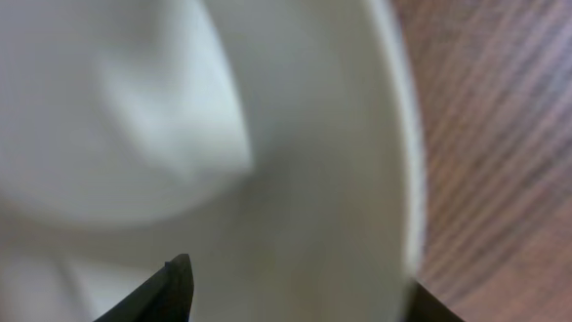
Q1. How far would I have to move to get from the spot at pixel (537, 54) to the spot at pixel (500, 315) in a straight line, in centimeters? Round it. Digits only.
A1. 9

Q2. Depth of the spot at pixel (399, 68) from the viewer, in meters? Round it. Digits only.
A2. 0.09

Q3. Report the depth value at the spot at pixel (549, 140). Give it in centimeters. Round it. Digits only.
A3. 9

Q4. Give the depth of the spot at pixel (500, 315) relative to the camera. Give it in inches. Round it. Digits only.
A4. 5

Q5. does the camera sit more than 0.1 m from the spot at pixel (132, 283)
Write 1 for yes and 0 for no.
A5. 1

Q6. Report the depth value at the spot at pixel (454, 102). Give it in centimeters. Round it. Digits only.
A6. 9

